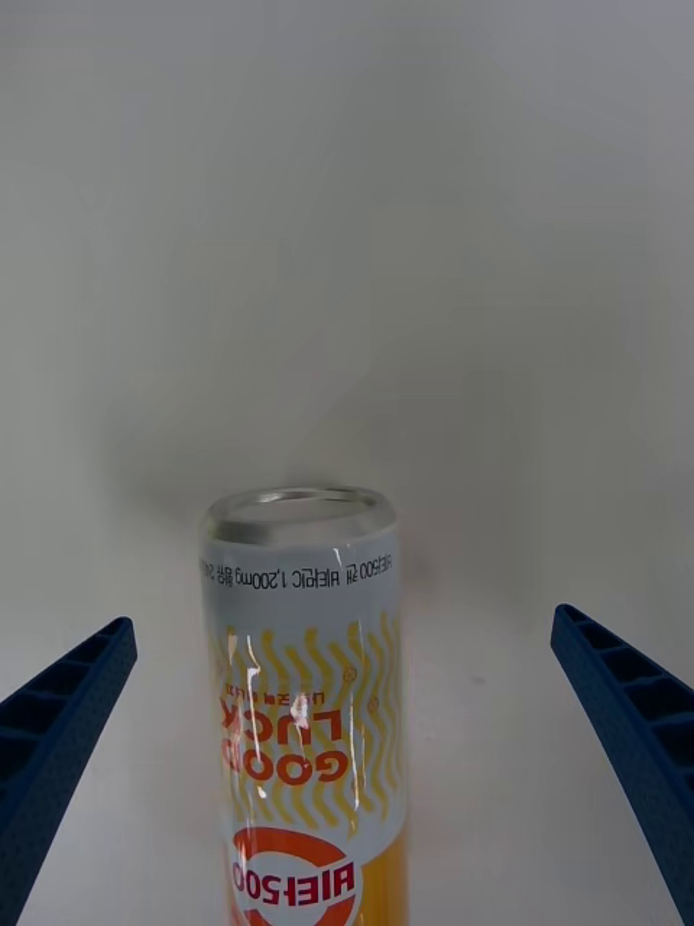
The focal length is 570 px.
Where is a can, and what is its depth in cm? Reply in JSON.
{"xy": [302, 618], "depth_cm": 12.8}
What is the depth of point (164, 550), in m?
0.190
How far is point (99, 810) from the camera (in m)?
0.210
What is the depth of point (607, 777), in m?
0.173
